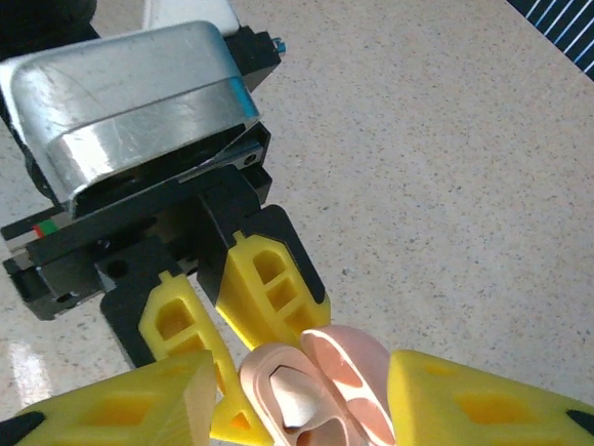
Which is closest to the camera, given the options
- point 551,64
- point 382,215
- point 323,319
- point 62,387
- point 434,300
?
point 323,319

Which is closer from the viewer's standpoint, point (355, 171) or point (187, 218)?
point (187, 218)

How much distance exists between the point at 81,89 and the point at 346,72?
43.5 cm

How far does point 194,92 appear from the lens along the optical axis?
7.7cm

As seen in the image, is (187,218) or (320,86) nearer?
(187,218)

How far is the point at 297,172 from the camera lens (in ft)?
1.30

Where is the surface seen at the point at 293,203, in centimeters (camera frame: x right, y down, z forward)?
(-0.3, -1.8, 37.9)

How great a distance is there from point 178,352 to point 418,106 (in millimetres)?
412

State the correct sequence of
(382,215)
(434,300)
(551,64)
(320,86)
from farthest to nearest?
(551,64) > (320,86) > (382,215) > (434,300)

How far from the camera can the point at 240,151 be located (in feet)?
0.51

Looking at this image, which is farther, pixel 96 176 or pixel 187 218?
pixel 187 218

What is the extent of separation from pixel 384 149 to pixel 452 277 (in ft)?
0.48

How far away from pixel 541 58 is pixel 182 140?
588mm

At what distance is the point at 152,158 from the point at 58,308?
0.10 meters

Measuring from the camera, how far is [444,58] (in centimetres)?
49.3

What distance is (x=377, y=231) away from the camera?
375 mm

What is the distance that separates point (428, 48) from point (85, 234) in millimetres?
496

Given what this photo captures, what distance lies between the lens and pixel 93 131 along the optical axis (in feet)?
0.23

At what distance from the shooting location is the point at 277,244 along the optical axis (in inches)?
5.55

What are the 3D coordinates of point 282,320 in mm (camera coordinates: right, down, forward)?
(-5, 33, 136)

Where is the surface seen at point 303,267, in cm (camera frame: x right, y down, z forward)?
(0.2, 1.6, 14.4)

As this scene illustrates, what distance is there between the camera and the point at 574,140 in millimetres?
454

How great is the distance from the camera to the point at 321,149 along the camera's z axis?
0.41 metres
